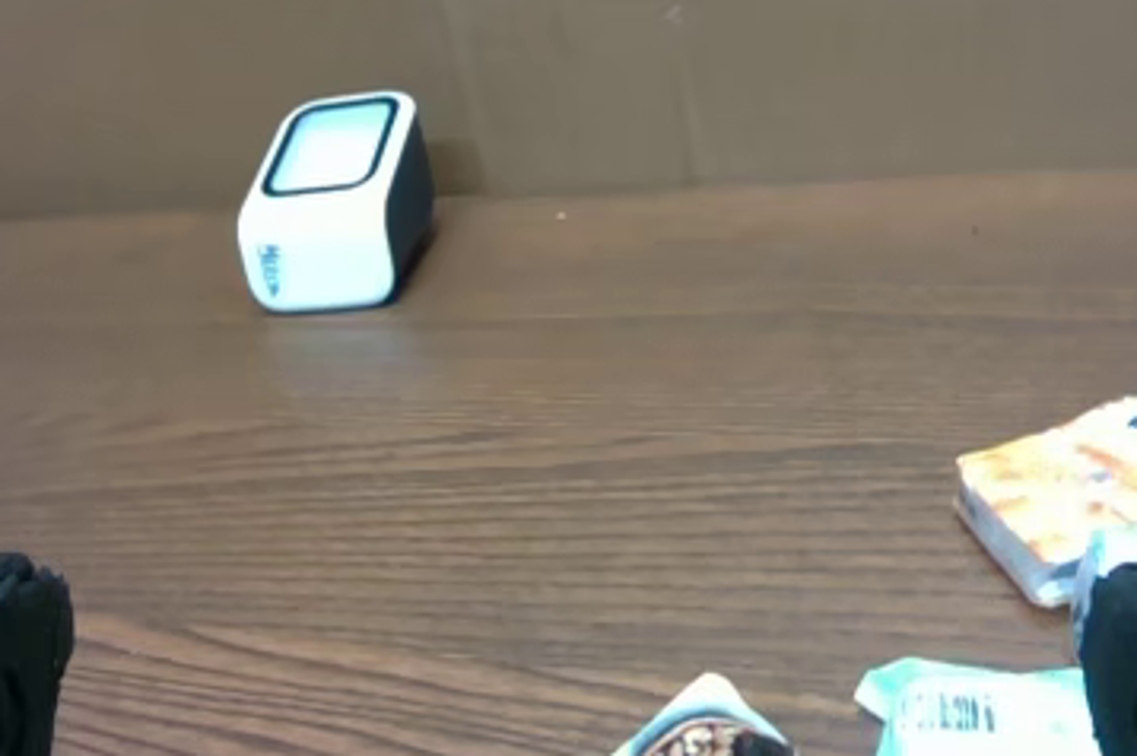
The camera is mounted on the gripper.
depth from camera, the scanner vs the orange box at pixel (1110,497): farther
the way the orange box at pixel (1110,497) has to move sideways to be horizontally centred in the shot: left.
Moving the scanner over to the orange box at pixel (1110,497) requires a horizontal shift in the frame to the right.
